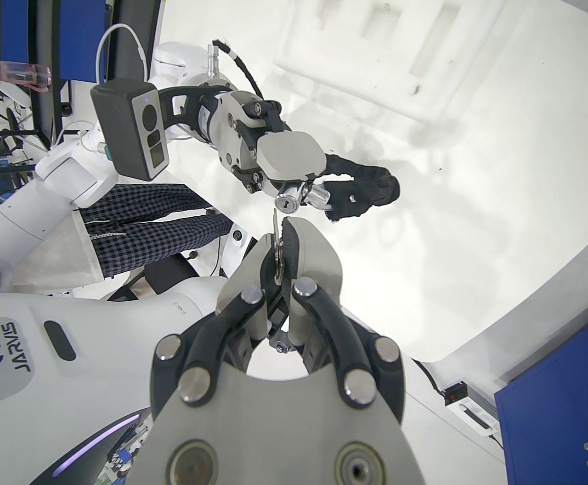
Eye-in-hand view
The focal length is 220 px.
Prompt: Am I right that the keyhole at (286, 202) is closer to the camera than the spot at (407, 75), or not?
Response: yes

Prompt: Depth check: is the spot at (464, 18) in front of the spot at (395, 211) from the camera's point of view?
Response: yes

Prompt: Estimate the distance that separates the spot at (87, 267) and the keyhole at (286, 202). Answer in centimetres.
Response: 86

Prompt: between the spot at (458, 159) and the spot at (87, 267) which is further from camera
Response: spot at (87, 267)

